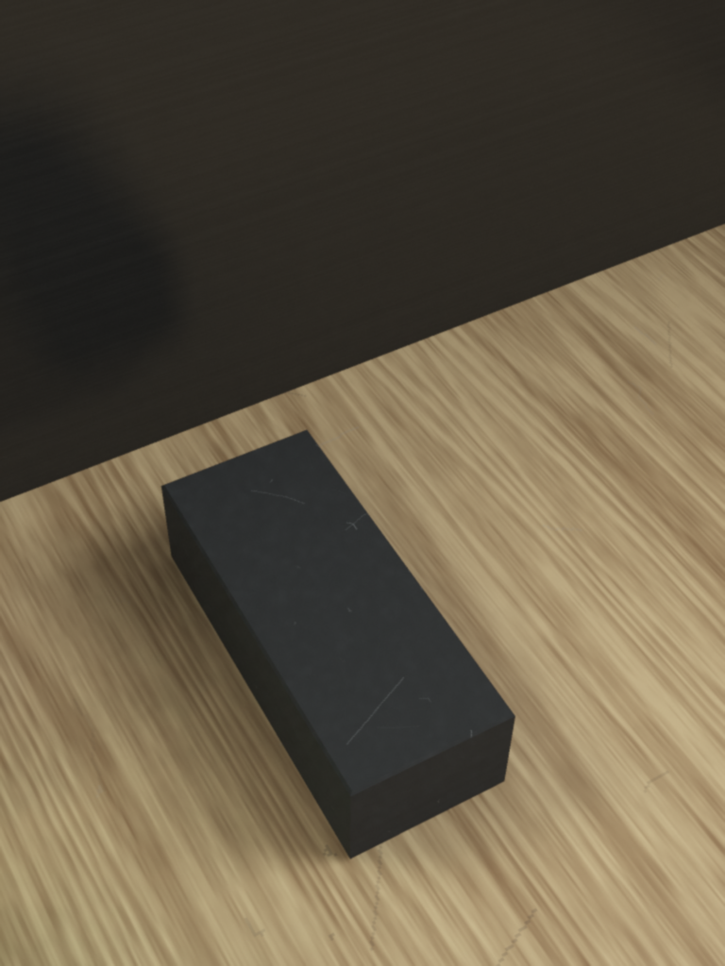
From the lens, the point at 379,57 is about 329 millimetres away.
The range from the camera to the point at 413,632 is 304 millimetres.
The distance from the camera to the block at pixel 337,641 is 302 millimetres.
Measured from the camera, the farther of the point at 389,665 and the point at 722,345 is the point at 722,345.
As the crow flies, the point at 360,674 to the block at pixel 337,641 is 10 millimetres.
The range from the camera to the point at 561,804 is 308 millimetres.
The depth of the point at 360,674 is 296 millimetres.
In this image, the depth of the point at 502,729 is roughly 292 millimetres.
